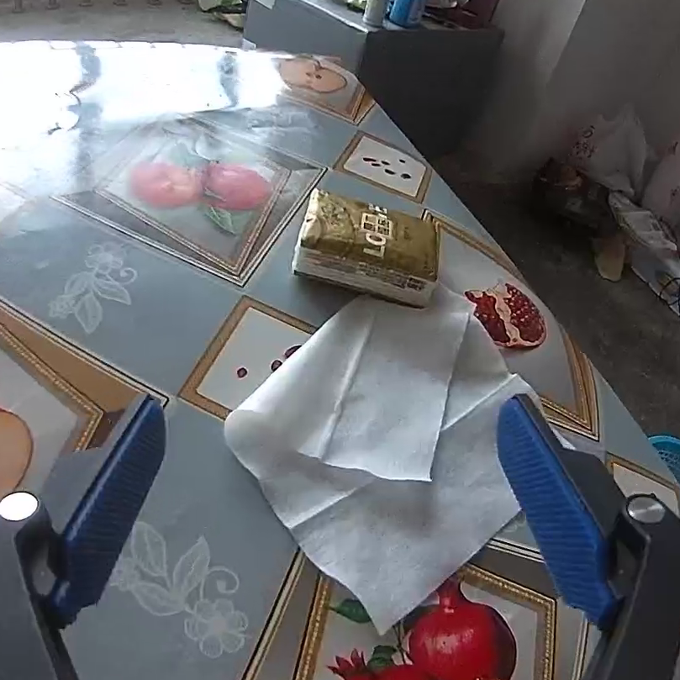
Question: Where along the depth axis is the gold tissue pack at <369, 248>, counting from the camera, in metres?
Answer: ~0.266m

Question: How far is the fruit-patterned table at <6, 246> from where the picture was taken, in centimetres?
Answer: ~24.3cm

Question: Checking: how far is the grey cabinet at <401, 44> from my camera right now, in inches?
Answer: ~37.1in

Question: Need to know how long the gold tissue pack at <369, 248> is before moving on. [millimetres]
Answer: ~76mm

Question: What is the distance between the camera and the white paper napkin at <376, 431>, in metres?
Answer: ~0.224m

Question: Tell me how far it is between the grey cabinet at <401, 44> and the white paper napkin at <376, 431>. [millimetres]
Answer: ~897mm

